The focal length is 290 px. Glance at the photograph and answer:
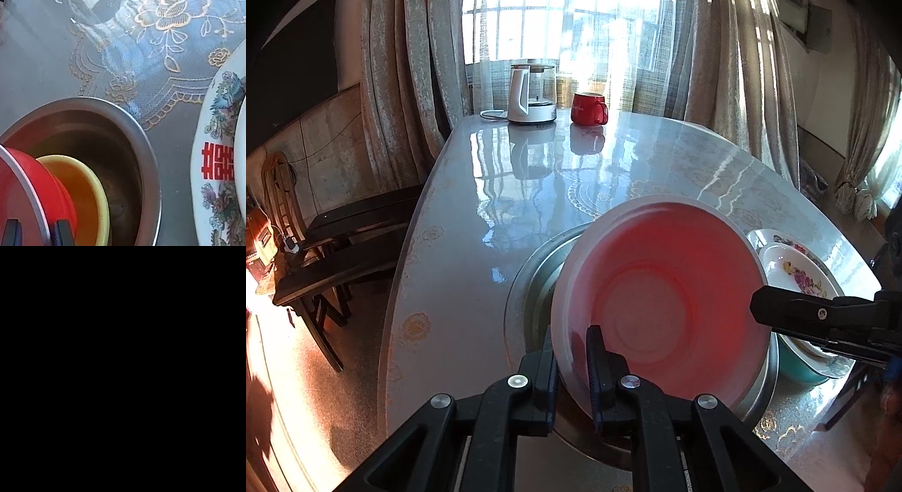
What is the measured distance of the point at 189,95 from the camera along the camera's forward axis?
22.4cm

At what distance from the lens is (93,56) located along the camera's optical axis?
322mm

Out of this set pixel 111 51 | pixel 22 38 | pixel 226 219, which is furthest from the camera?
pixel 22 38

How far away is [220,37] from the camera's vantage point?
240mm

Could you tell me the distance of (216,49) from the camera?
0.772 ft

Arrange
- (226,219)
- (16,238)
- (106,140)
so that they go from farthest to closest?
(106,140)
(226,219)
(16,238)

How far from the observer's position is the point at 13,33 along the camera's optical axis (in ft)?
1.691

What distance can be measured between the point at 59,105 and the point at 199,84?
113 mm

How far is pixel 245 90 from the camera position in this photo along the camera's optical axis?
0.525ft

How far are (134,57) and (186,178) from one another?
0.142 meters

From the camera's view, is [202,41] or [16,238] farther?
[202,41]

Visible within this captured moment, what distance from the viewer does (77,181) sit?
171mm

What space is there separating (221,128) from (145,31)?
0.585 ft

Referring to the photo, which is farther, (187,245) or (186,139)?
(186,139)

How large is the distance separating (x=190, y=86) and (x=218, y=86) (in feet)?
0.212

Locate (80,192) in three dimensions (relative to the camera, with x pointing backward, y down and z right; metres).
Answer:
(-0.168, 0.042, -0.025)

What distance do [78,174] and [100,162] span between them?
0.100ft

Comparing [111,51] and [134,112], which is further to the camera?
[111,51]

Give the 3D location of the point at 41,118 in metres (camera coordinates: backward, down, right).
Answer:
(-0.210, -0.003, -0.061)

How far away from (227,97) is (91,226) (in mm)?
109

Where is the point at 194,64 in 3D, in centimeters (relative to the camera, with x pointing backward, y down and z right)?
(-23.9, -5.0, 6.4)

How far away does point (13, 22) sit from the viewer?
21.83 inches

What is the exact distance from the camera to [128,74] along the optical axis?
27.3 centimetres
